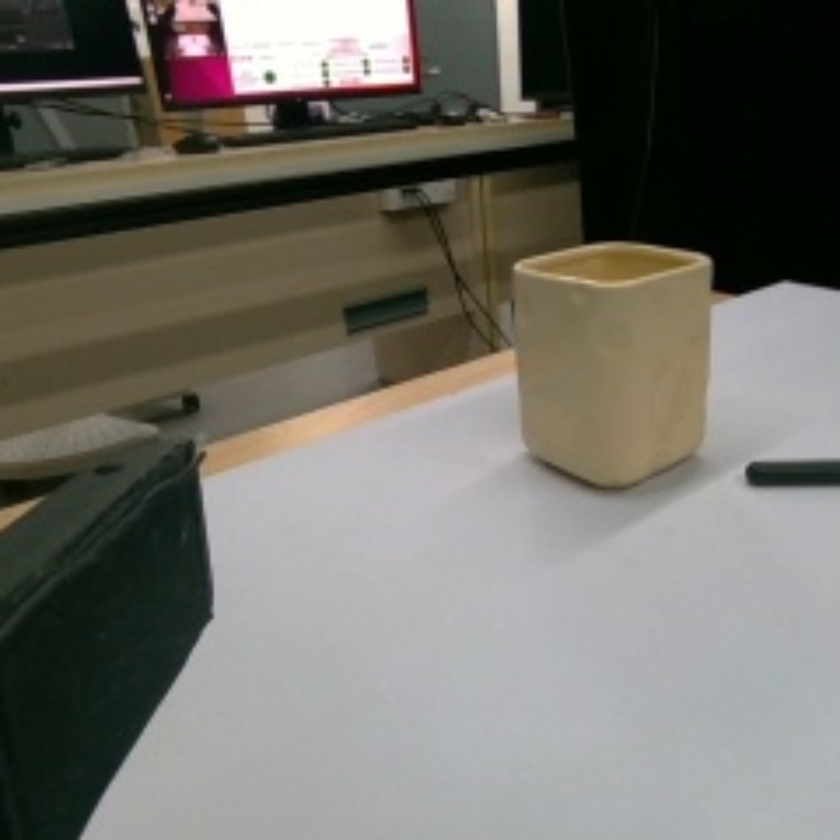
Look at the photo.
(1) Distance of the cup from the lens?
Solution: Maybe 34.3 cm.
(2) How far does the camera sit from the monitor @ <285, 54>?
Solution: Looks like 172.7 cm.
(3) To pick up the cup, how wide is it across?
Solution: Maybe 9.6 cm.
